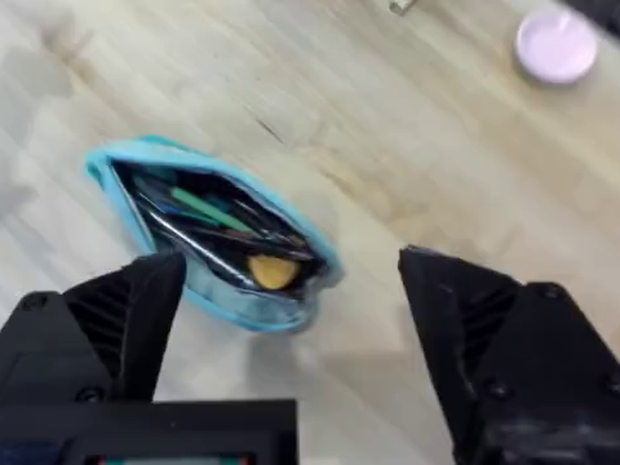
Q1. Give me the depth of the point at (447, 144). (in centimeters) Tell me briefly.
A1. Along the camera's viewing axis, the point at (447, 144) is 47.2 centimeters out.

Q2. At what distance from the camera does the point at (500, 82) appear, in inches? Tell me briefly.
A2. Along the camera's viewing axis, the point at (500, 82) is 19.2 inches out.

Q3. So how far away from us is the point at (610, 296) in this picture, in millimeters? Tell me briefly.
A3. In camera coordinates, the point at (610, 296) has a depth of 443 millimeters.

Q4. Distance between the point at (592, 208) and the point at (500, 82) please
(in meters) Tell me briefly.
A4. Taking depth into account, the point at (592, 208) and the point at (500, 82) are 0.153 meters apart.

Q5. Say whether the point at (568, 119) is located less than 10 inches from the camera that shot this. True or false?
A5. false

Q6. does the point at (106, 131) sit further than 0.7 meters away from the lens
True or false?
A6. false

